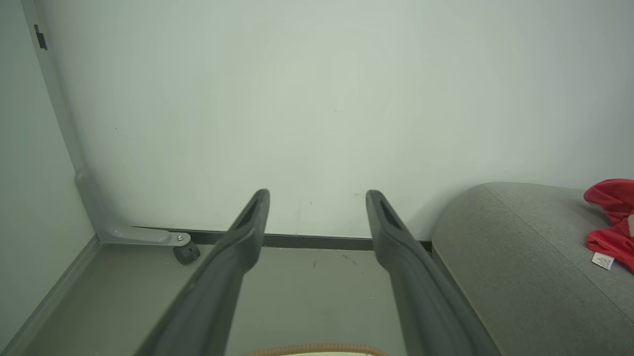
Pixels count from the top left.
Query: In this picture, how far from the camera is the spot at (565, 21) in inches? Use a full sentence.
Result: Seen from the camera, the spot at (565, 21) lies at a depth of 17.9 in.
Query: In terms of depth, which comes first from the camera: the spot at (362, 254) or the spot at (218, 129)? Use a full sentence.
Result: In the comparison between the spot at (362, 254) and the spot at (218, 129), the closer to the camera is the spot at (218, 129).
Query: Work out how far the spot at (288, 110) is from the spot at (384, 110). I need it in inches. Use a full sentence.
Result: The spot at (288, 110) and the spot at (384, 110) are 8.1 in apart.
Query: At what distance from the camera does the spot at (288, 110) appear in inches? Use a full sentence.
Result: Relative to the camera, the spot at (288, 110) sits at a depth of 19.6 in.
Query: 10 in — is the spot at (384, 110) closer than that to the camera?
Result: No.
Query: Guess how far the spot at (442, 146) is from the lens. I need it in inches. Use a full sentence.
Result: The spot at (442, 146) lies at roughly 23.1 in from the camera.
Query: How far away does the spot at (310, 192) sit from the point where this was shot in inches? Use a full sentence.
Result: From the viewpoint of this photo, the spot at (310, 192) is 24.3 in away.
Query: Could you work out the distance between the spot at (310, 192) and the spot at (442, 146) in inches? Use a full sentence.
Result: The vector from the spot at (310, 192) to the spot at (442, 146) has a length of 13.6 in.
